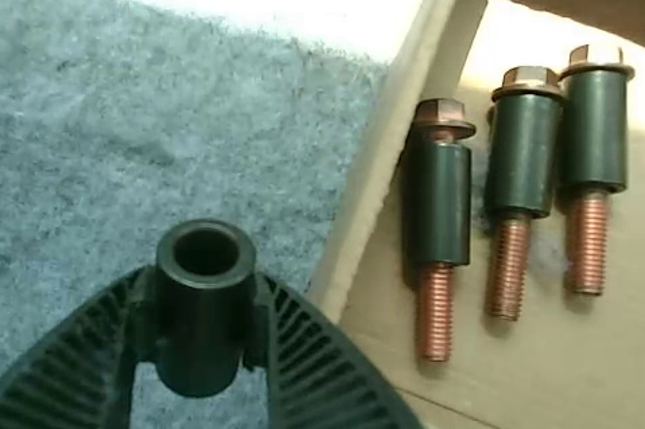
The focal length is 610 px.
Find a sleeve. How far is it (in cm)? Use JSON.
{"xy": [205, 301], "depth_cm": 11.3}
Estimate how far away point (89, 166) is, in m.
0.193
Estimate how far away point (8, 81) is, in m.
0.200
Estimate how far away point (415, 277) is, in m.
0.184
